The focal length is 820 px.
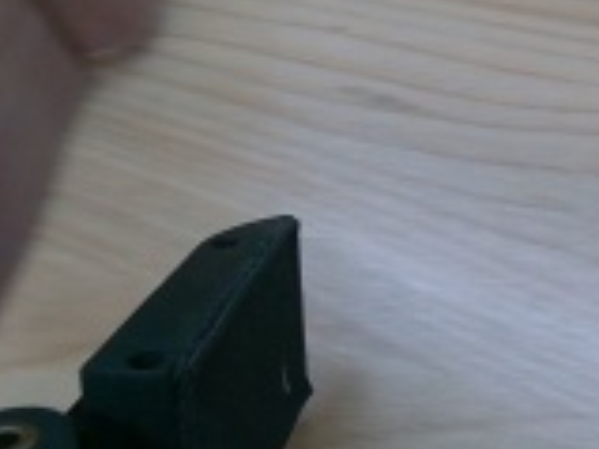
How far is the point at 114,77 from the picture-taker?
14.9cm

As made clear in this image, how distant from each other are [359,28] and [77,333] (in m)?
0.067

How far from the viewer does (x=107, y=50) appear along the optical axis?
15.2cm

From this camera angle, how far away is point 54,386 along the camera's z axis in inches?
4.83

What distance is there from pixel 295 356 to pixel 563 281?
43mm

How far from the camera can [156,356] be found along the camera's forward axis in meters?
0.071

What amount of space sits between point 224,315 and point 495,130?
0.220ft

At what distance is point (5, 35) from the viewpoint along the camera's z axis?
0.488 feet

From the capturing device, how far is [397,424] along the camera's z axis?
0.354ft

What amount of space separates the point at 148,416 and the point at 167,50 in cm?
9.3

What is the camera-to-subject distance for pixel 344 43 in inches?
5.58

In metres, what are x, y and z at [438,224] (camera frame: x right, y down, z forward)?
(0.021, 0.000, 0.121)

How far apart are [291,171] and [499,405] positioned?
4.9cm

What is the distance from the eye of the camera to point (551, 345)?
0.354 feet

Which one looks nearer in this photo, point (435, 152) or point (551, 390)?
point (551, 390)

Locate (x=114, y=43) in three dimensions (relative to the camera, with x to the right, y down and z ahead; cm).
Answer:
(-3.1, -3.2, 15.3)

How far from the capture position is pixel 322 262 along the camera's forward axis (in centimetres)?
12.2

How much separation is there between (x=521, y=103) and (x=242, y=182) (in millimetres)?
46

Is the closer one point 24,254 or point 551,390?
point 551,390

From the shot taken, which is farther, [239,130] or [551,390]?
[239,130]

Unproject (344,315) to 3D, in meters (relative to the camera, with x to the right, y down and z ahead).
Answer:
(0.007, 0.013, 0.117)
